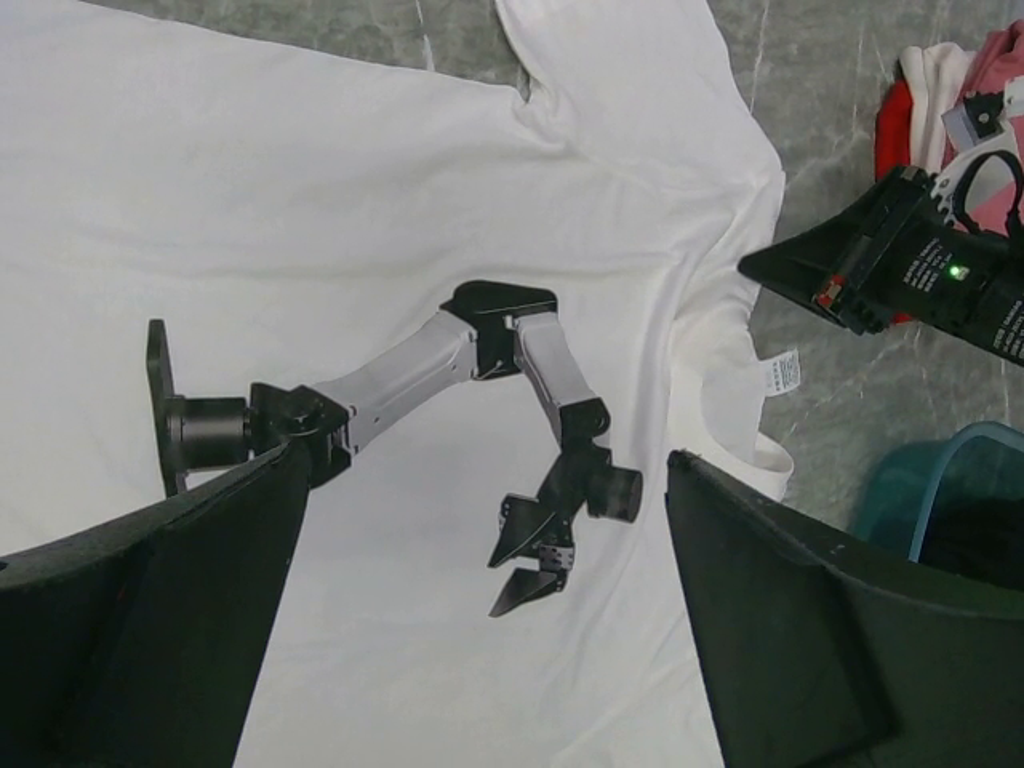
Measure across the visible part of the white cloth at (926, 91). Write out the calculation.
Physical size ≈ 9.3 cm
Edges: (910, 149), (940, 43)
Size in the image = √((940 - 910)² + (149 - 43)²) = 110 px
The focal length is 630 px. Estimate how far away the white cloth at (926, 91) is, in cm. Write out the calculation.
Depth = focal length · physical size / size in the image = 630 · 9.3 / 110 = 53.3 cm
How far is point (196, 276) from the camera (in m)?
0.326
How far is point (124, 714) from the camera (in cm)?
8.0
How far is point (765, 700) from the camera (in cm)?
9.1
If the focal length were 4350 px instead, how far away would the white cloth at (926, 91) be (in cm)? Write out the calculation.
Depth = focal length · physical size / size in the image = 4350 · 9.3 / 110 = 367.8 cm
